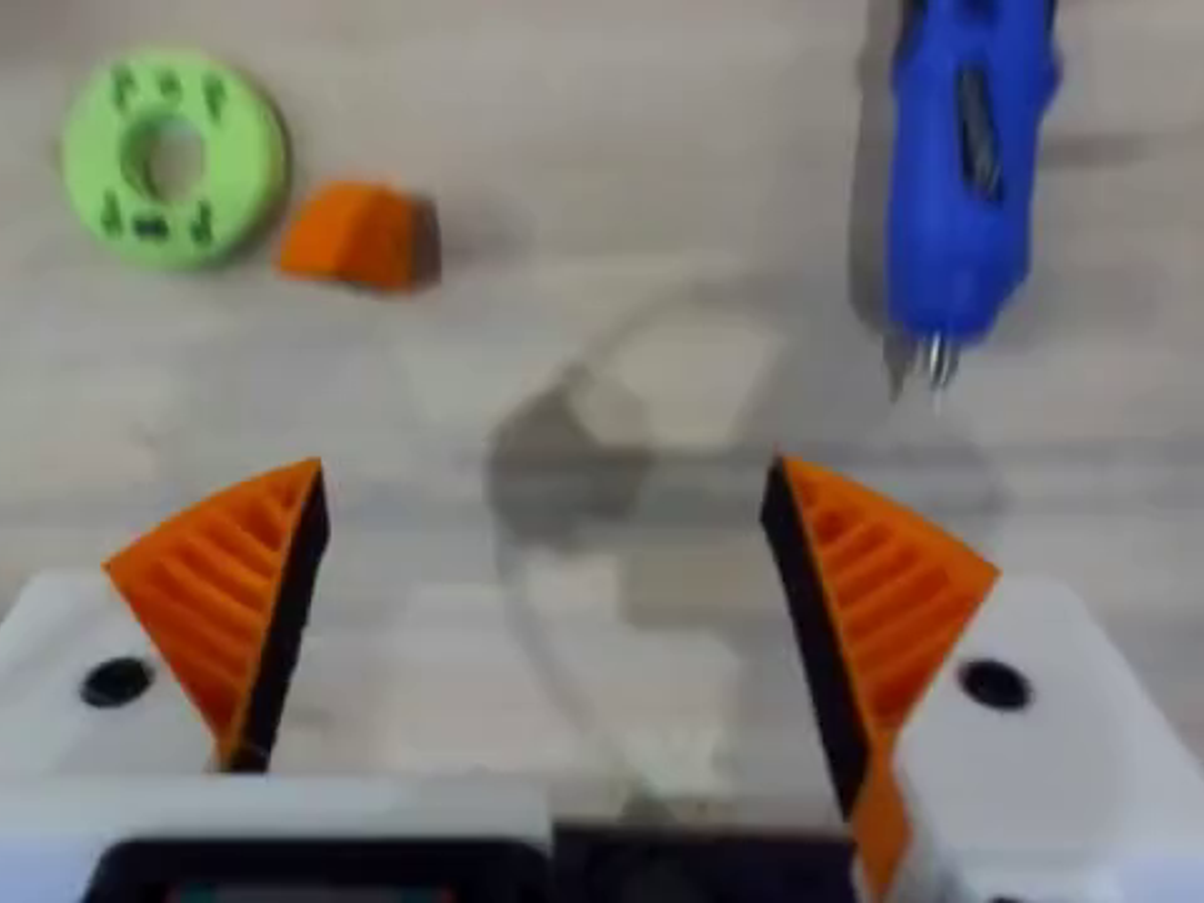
### how wide the green disc is? Reply in plain English.
Measured across, the green disc comes to 0.088 m.

### Need depth of the green disc from the camera. Reply in plain English.
The distance between the camera and the green disc comes out to 0.367 m.

